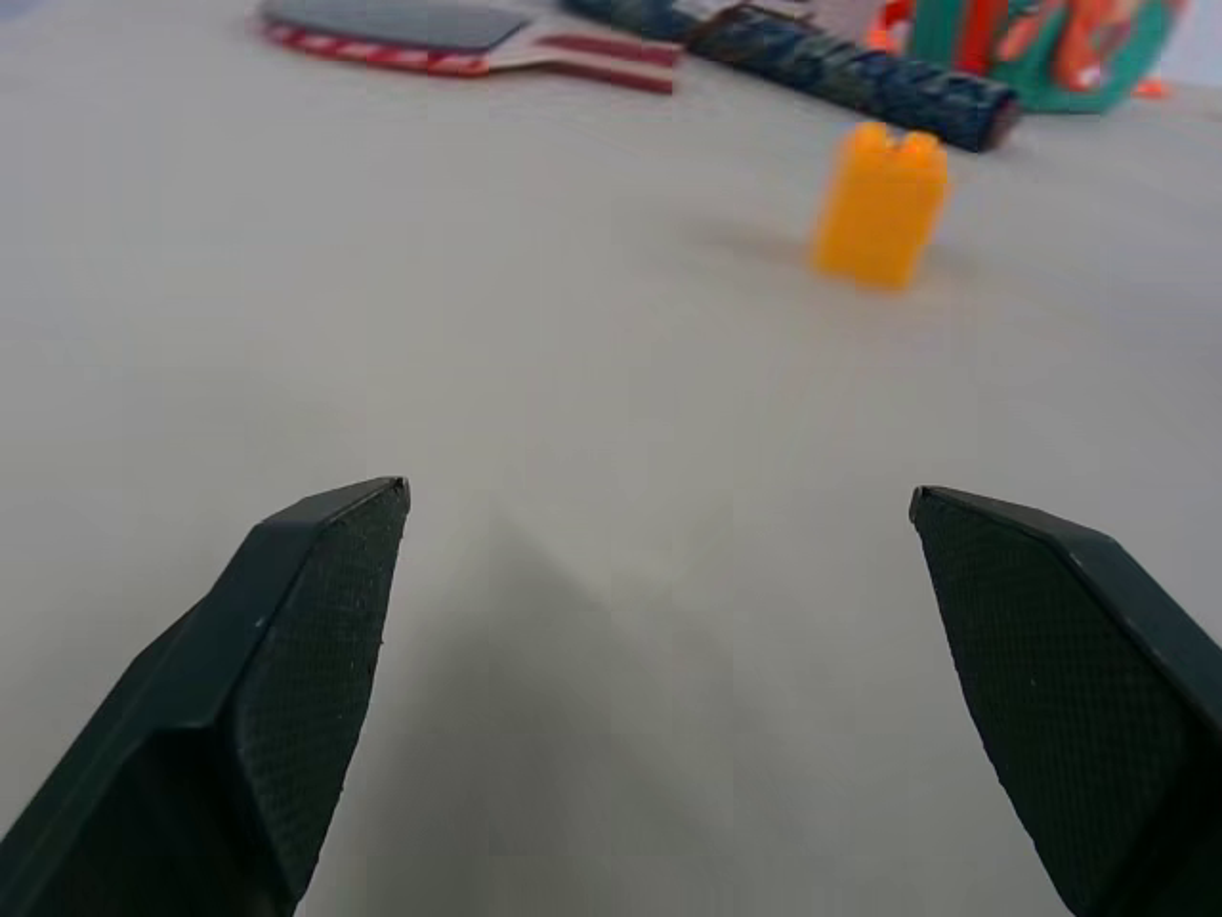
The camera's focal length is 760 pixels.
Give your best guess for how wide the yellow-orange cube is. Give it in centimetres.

3.4 cm

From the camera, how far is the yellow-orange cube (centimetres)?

23.3 cm

